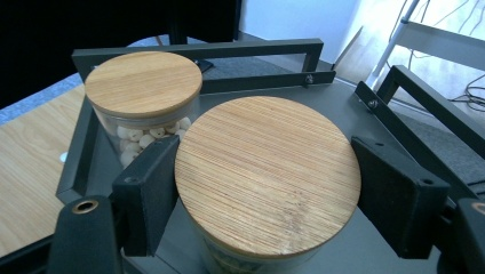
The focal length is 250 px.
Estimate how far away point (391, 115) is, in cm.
25.7
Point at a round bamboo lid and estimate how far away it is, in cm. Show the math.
Pixel: (268, 172)
Opposite edges: (175, 176), (359, 176)
Apparent span = 359 − 175 = 184 px
Physical span ≈ 6.4 cm
Depth = focal length × physical span / apparent span = 250 × 6.4 / 184 = 8.7 cm
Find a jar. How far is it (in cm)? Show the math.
Pixel: (143, 86)
Opposite edges: (101, 121), (199, 71)
Apparent span = √((199 − 101)² + (121 − 71)²) = 110 px
Physical span ≈ 6.5 cm
Depth = focal length × physical span / apparent span = 250 × 6.5 / 110 = 14.8 cm
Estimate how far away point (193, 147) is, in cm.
9.3
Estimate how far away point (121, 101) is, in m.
0.13
